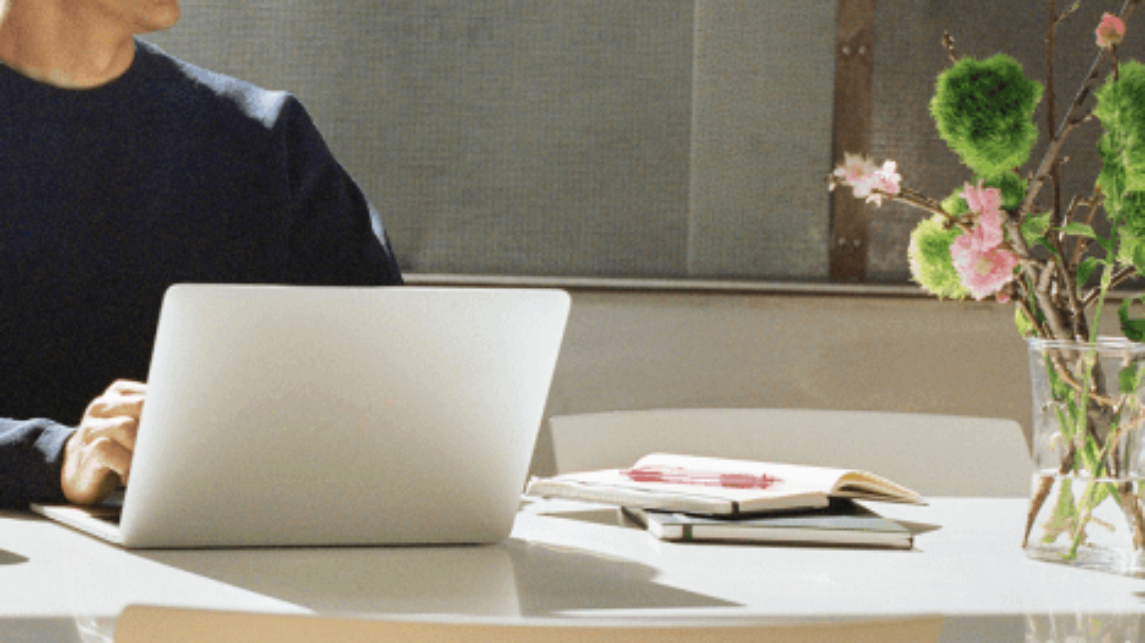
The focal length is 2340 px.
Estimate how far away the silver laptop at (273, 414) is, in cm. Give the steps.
Edges: (41, 507), (518, 507)
True span ≈ 33.8 cm
Span in pixels = 518 − 41 = 477 px
Depth = focal length × true span / span in pixels = 2340 × 33.8 / 477 = 165.8 cm
